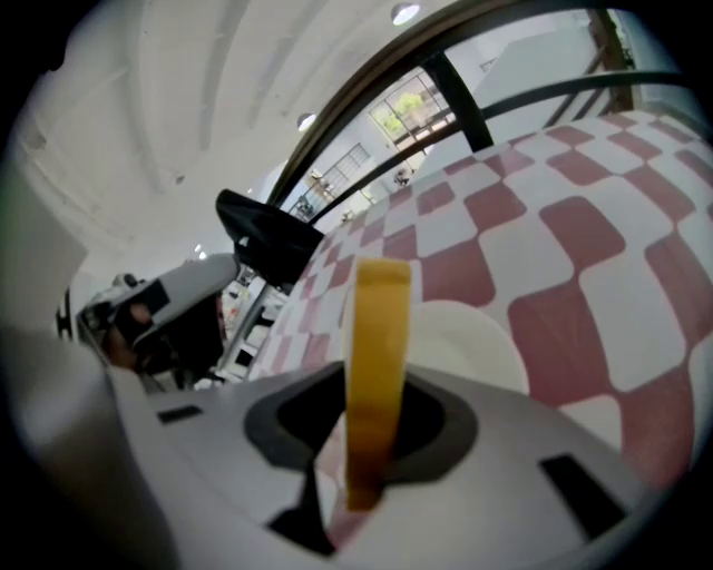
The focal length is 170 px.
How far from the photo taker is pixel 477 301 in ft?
0.423

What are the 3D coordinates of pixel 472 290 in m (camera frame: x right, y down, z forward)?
(0.104, 0.008, 0.137)

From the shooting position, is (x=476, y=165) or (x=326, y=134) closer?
(x=476, y=165)

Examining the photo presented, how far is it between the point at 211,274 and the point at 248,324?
1.028 meters

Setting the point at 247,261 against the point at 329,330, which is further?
the point at 247,261

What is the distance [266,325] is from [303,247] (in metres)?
0.697

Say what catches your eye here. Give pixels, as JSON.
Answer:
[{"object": "plate", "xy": [474, 344]}]

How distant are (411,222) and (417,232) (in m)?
0.036

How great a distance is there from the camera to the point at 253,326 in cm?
93.6

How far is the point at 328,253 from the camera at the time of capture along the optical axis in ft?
1.542

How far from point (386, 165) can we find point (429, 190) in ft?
0.779

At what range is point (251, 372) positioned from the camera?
40.2cm

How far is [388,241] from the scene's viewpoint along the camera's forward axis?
285 mm

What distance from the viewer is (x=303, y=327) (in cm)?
32.3

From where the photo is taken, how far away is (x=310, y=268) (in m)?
0.506

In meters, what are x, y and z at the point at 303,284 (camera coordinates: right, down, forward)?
(-0.161, 0.010, 0.470)

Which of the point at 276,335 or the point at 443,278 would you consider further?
the point at 276,335

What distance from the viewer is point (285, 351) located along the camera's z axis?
0.321 metres
